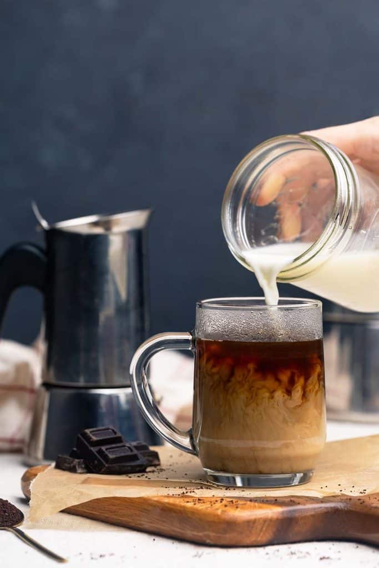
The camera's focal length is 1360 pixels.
Prompt: Of the dark chocolate piece near (109, 452) and the spoon handle near (34, 544), which is a longer way from the camera?
Response: That's the dark chocolate piece.

Prompt: I'd like the distance from the camera to the mug handle near (147, 394). (Unit: inches) No need to be exact.
Response: 33 inches.

Prompt: dist the mug handle near (147, 394) to the spoon handle near (34, 544) (inches)? No need to be exact.
Response: About 5 inches, straight-line.

Prompt: i wonder if the mug handle near (147, 394) is wider than 4 inches
Response: Nope.

